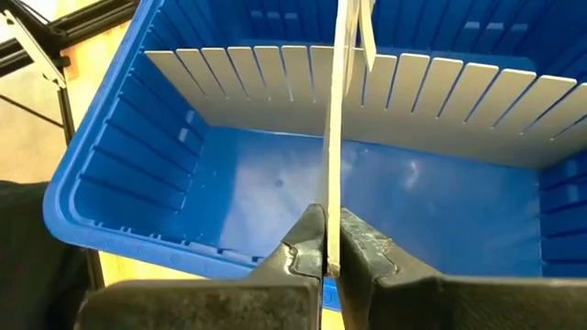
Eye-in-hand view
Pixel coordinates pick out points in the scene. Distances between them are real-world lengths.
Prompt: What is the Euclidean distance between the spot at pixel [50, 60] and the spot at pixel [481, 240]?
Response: 816mm

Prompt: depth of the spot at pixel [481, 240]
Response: 345mm

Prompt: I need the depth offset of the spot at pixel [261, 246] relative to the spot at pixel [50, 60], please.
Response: -210mm

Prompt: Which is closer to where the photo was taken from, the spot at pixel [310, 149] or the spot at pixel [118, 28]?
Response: the spot at pixel [310, 149]

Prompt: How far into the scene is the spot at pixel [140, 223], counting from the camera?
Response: 352mm

